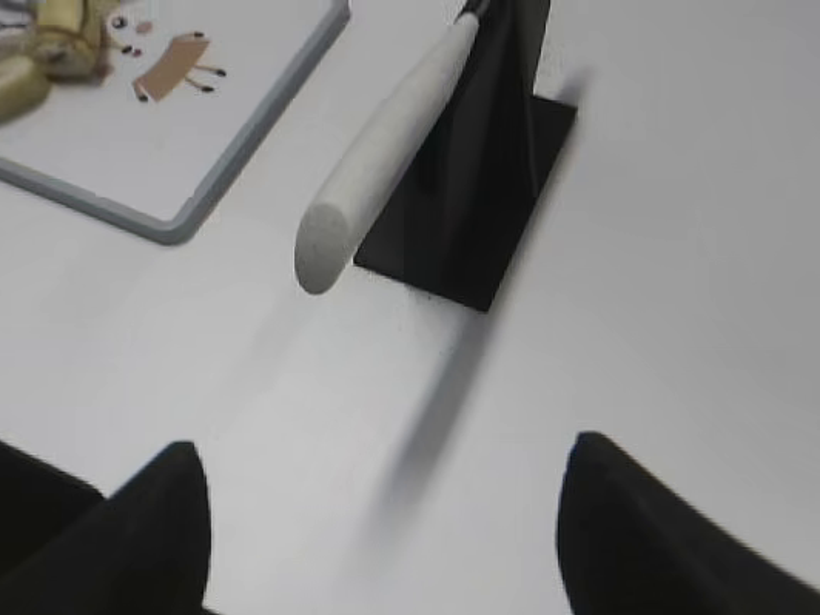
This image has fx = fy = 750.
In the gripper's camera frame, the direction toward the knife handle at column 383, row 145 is up.
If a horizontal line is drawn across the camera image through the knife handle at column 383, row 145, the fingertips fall below it.
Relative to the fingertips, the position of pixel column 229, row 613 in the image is lower.
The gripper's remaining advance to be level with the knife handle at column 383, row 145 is 6.4 inches.
